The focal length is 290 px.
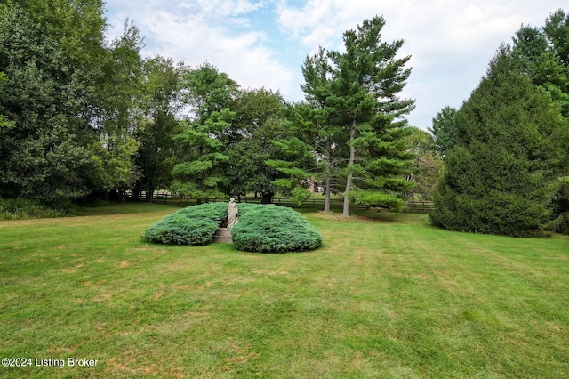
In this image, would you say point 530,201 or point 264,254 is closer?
point 264,254

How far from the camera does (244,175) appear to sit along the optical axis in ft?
91.5

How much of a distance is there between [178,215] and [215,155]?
54.8 feet

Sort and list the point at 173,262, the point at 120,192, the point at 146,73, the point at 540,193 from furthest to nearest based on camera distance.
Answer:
1. the point at 120,192
2. the point at 146,73
3. the point at 540,193
4. the point at 173,262

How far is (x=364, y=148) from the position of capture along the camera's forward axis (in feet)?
71.6

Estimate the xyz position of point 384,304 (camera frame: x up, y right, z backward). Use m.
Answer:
(-2.01, 1.75, -5.12)

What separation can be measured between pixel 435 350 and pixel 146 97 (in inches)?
941

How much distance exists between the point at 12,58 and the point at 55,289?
17.5 meters

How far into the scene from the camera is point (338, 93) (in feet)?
70.5

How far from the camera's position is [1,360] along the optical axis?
129 inches

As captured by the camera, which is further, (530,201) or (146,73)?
(146,73)

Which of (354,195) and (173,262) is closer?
(173,262)

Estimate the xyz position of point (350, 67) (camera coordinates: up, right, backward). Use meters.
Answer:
(8.58, 4.65, -20.55)

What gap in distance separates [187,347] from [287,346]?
1.26 meters

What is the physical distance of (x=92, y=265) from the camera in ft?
23.6

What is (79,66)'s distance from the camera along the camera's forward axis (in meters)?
18.7

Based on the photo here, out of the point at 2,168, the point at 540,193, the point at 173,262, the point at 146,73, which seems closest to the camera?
the point at 173,262

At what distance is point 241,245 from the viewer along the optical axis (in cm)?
938

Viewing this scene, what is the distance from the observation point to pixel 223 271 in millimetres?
6969

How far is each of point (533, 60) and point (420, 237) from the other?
1902cm

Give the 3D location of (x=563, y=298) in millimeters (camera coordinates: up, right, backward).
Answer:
(-2036, 5211, -5477)

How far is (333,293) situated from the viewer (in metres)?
5.66

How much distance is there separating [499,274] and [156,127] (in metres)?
31.7
